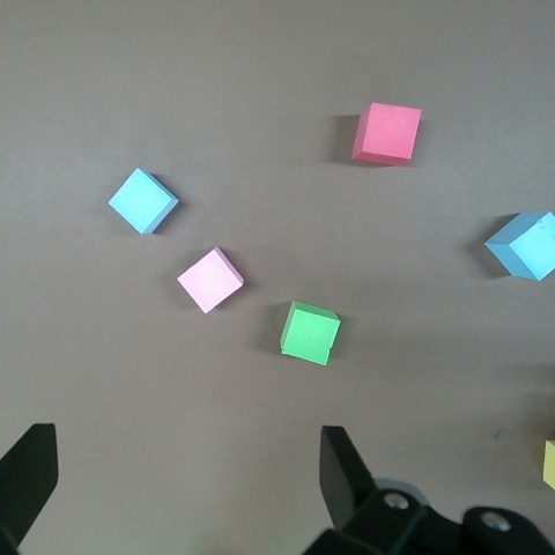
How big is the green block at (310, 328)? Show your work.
True size: about 6.8 cm
Edges: (301, 357), (317, 307)
Size in the image = sqrt((317 - 301)^2 + (357 - 307)^2) = 52 px
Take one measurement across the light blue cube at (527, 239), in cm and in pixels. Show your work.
True size: about 7.8 cm
Edges: (512, 221), (553, 269)
Size in the image = sqrt((553 - 512)^2 + (269 - 221)^2) = 63 px
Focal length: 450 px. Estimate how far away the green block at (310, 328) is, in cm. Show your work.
Distance from the camera = focal length * true size / size in the image = 450 * 6.8 / 52 = 58.8 cm
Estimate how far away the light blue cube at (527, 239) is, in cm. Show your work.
Distance from the camera = focal length * true size / size in the image = 450 * 7.8 / 63 = 55.7 cm
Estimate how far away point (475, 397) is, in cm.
63.1
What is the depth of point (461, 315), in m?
0.618
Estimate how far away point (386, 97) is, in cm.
58.7
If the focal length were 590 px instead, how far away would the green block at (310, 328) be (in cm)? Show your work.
Distance from the camera = focal length * true size / size in the image = 590 * 6.8 / 52 = 77.2 cm
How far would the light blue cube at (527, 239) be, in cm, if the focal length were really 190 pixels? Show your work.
Distance from the camera = focal length * true size / size in the image = 190 * 7.8 / 63 = 23.5 cm
